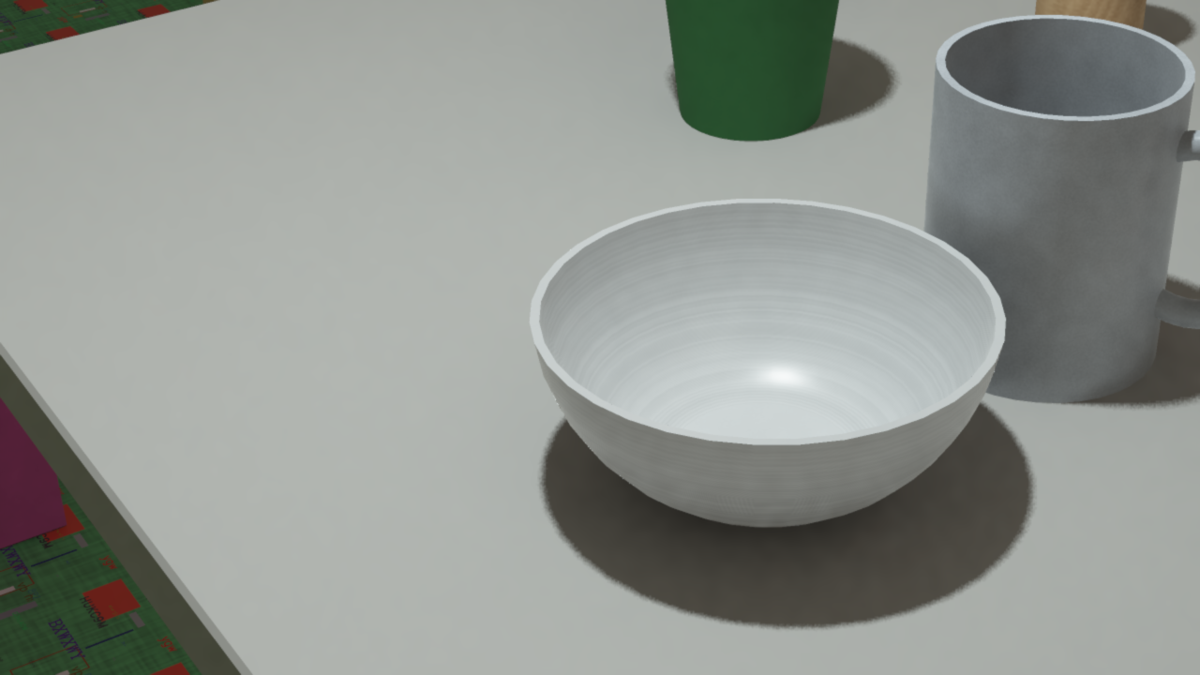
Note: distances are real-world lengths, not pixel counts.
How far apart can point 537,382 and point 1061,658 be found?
213 mm

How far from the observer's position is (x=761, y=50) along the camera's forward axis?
83.7 centimetres

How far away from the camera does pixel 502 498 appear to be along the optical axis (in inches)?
25.77

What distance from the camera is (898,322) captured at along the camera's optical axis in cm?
68.3

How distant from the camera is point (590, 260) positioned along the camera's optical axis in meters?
0.68

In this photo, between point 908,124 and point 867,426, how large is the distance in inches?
9.38

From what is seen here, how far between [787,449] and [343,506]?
156mm

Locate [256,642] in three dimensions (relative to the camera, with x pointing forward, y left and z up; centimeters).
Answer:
(59.7, 10.0, -8.8)

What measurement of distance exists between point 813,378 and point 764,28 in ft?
0.64

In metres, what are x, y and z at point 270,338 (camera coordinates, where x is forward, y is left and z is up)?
(0.739, 0.118, -0.001)

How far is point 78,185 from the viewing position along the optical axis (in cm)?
84.5

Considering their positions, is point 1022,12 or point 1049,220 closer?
point 1049,220

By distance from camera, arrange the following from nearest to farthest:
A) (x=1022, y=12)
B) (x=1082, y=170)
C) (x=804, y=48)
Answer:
(x=1082, y=170) → (x=804, y=48) → (x=1022, y=12)

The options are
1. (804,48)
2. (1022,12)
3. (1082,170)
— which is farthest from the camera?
(1022,12)

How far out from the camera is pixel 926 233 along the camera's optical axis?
675 millimetres

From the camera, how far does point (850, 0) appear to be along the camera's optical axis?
3.250 ft

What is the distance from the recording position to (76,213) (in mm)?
824

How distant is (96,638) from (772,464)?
5.285 feet

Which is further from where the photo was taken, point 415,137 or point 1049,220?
point 415,137

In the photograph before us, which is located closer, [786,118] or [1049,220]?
[1049,220]

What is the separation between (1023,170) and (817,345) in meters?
0.09

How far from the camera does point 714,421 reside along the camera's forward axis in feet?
2.23

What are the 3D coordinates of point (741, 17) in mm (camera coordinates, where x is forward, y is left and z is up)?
(829, -57, 129)
